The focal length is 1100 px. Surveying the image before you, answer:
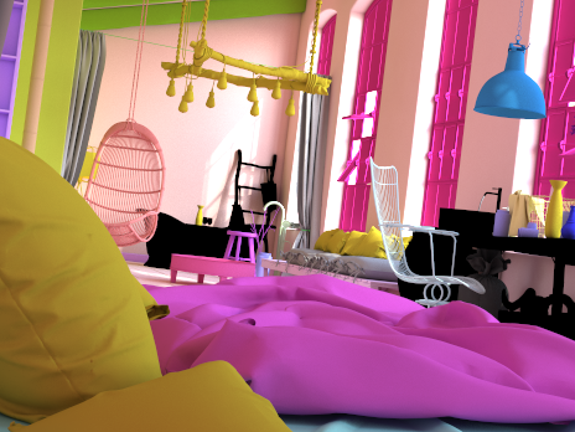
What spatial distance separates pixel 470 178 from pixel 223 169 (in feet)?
21.0

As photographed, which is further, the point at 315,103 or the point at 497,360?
the point at 315,103

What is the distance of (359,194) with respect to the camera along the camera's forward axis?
13296 millimetres

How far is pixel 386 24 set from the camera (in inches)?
517

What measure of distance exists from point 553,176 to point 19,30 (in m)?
4.83

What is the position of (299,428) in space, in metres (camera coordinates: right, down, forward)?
(0.03, 0.46, 2.38)

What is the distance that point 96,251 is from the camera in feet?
7.32

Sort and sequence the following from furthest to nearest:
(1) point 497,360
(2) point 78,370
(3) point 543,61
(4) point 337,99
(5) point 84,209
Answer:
(4) point 337,99 > (3) point 543,61 > (1) point 497,360 > (5) point 84,209 > (2) point 78,370

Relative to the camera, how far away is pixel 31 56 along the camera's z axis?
38.7 feet

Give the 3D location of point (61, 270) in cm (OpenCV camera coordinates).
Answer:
(-43, 10, 212)

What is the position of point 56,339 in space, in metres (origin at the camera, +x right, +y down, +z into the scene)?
(-0.44, 0.23, 2.11)

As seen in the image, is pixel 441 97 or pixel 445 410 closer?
pixel 445 410

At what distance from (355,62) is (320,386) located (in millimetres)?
11697

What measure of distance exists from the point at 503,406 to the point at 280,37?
13694 millimetres

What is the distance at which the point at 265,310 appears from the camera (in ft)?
9.94

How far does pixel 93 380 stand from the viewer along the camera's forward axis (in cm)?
213

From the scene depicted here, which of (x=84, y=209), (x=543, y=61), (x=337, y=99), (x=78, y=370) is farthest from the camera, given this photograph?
(x=337, y=99)

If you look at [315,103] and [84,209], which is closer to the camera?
[84,209]

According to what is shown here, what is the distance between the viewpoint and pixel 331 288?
3924 mm

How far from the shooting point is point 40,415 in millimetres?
2146

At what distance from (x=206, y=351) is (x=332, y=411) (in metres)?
0.31

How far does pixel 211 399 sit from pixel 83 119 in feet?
38.1

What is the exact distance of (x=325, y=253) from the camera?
11339 mm
